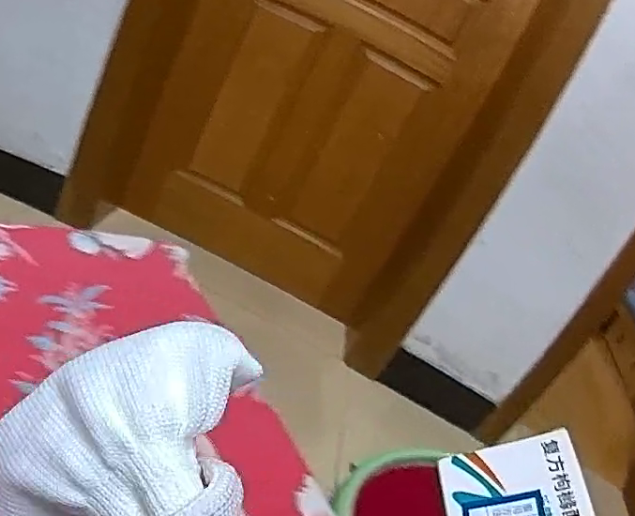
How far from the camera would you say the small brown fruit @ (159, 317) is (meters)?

Can't see any small brown fruit.

What is the distance between the camera and the closed wooden door @ (372, 33) (meters)?

1.46

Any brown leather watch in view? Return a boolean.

False

